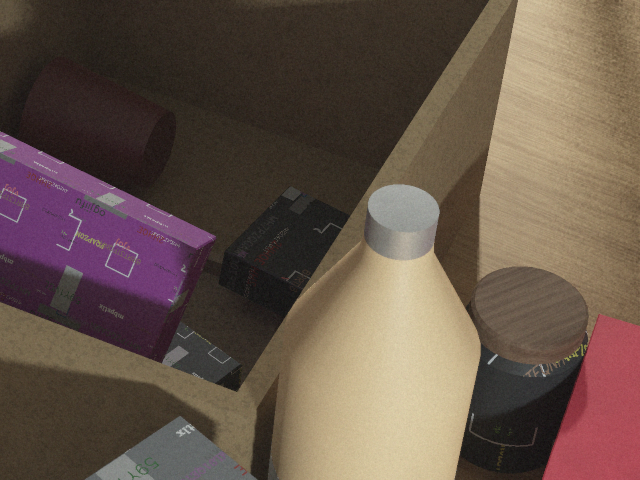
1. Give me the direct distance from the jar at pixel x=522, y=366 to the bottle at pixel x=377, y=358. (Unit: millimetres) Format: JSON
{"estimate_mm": 249}
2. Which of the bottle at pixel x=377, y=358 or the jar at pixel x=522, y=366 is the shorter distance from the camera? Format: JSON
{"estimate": "bottle"}
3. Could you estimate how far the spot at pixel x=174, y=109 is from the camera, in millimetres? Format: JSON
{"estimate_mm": 1313}
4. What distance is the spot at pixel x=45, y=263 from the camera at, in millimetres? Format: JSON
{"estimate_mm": 982}
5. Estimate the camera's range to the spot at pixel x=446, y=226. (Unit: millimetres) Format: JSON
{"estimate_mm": 1200}
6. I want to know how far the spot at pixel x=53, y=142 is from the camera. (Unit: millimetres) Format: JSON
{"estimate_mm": 1209}
